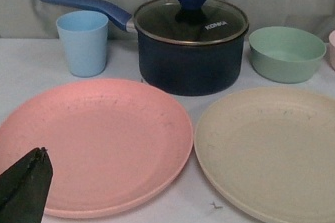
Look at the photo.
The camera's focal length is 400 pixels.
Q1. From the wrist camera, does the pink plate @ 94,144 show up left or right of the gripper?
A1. left

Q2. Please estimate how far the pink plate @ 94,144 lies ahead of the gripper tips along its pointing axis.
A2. 292 mm

